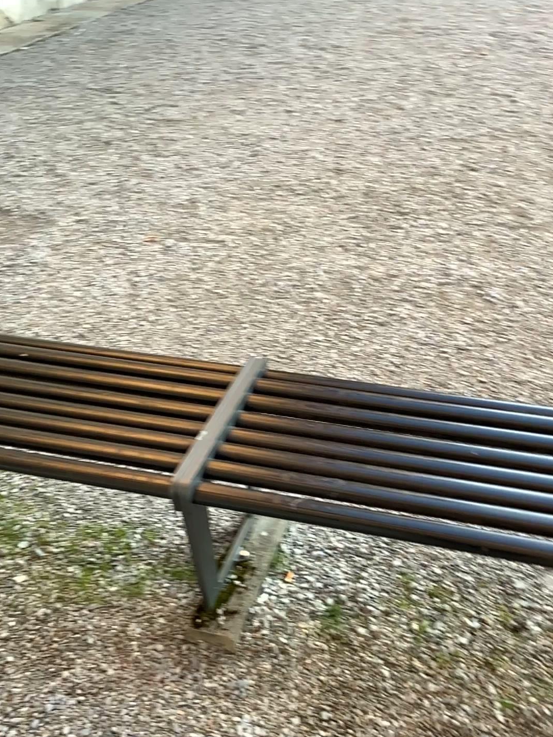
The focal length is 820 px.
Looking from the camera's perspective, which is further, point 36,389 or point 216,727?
point 36,389

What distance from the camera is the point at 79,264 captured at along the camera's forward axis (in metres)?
3.82

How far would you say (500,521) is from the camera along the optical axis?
5.08 feet

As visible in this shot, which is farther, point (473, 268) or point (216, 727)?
point (473, 268)

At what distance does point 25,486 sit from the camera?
2.43 meters

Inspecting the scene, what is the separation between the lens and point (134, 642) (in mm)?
1928

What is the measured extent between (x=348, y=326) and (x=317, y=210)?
4.19 ft

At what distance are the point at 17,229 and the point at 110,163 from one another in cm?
107

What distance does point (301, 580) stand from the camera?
2.07 metres

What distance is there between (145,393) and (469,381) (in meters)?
1.30

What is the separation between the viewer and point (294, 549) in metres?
2.15

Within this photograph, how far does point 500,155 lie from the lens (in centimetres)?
504

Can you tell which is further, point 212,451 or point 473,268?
point 473,268

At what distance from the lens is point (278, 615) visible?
197 cm

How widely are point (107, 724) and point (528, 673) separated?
3.05 ft

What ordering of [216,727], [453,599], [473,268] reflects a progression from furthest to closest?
1. [473,268]
2. [453,599]
3. [216,727]

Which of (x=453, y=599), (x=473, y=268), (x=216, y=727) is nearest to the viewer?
(x=216, y=727)

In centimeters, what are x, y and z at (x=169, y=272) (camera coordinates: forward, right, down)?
(372, -48, -43)

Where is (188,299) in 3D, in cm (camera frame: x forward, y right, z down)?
(349, -37, -29)

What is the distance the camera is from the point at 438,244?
3.87 metres

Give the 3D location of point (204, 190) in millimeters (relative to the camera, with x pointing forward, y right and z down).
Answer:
(4623, -398, -983)

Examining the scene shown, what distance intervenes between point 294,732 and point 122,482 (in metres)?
0.64

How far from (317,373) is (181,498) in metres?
1.33
